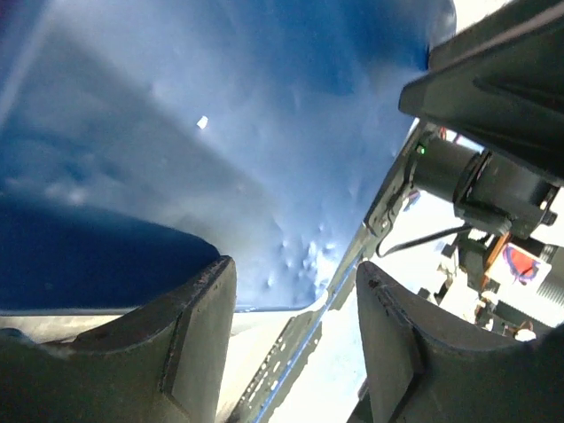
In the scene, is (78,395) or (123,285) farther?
(123,285)

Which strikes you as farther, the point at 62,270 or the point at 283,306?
the point at 283,306

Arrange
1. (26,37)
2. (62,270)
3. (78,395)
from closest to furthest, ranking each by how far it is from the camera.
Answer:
(78,395) < (26,37) < (62,270)

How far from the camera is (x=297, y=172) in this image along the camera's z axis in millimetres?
161

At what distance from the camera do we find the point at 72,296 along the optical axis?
0.107m

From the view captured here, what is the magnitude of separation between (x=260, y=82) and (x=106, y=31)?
0.050m

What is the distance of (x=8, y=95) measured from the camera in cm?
8.0

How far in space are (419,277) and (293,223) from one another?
0.656m

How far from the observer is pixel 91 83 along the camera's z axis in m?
0.088

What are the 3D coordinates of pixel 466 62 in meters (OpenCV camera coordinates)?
(0.072, -0.058, 0.146)

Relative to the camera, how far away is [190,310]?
0.089 metres

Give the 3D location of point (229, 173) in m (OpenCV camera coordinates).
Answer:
(-0.018, -0.013, 0.132)

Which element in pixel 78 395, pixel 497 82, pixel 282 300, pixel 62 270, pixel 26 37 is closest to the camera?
pixel 78 395

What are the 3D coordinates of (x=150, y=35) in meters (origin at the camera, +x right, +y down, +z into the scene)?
(-0.031, -0.041, 0.091)

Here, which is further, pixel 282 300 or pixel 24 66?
pixel 282 300

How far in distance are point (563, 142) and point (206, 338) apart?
0.147 metres

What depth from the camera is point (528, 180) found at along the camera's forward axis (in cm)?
34.1

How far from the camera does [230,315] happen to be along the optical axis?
0.129m

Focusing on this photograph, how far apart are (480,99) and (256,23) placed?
96 mm

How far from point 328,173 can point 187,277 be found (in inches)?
3.16

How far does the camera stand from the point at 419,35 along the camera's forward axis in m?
0.186

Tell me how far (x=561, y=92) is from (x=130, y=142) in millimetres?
146

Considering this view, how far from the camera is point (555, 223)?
0.331m
